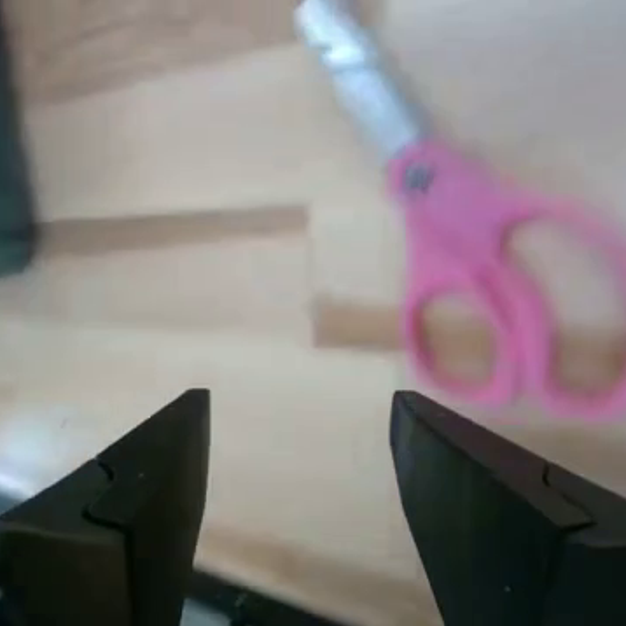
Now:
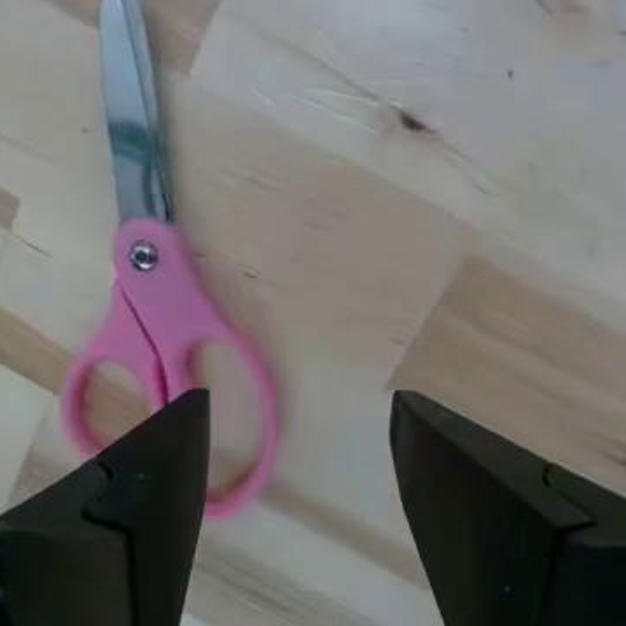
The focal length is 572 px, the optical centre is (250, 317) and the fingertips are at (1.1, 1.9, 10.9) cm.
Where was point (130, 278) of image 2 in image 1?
[415, 205]
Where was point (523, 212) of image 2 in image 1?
out of view
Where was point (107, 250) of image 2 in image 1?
[387, 200]
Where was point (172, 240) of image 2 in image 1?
[438, 152]
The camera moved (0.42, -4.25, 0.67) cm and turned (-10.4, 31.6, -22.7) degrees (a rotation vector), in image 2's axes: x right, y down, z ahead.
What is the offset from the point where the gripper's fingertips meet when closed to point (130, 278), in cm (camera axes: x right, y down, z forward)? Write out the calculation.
Same point in image 1: (415, 205)
Lens distortion: small
Corrected for the turn = (415, 205) rotated by (10.4, -31.6, 22.7) degrees = (153, 108)
Disparity in y = 108 - 278 = -170 px
Pixels from centre = 108 - 317 = -209 px
Depth = (focal length * move down - pixels from centre * move ahead) / disparity = (572 * (-4.25) - (-209) * 0.67) / (-170) = (-2431 - (-140.03)) / (-170) = -2290.97 / (-170) = 13.5 cm
Right of the camera = (x - centre x) * depth / focal length = (130 - 250) * 13.5 / 572 = -2.8 cm
Down from the camera = (y - centre y) * depth / focal length = (278 - 317) * 13.5 / 572 = -0.9 cm
From the fingertips = (right, down, depth) - fingertips = (-2.8, -0.9, 13.5) - (1.1, 1.9, 10.9) = (-3.9, -2.8, 2.6) cm
Would the fingertips close on that exact spot? no
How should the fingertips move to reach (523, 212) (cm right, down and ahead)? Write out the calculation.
Same point in image 1: out of view, so can't triangulate
Depth ~ 12.3 cm
Right of the camera = (x - centre x) * depth / focal length = (523 - 250) * 12.3 / 572 = 5.9 cm
Down from the camera = (y - centre y) * depth / focal length = (212 - 317) * 12.3 / 572 = -2.3 cm
From the fingertips = (right, down, depth) - fingertips = (5.9, -2.3, 12.3) - (1.1, 1.9, 10.9) = (4.8, -4.2, 1.4) cm
Would the fingertips close on that exact spot? no
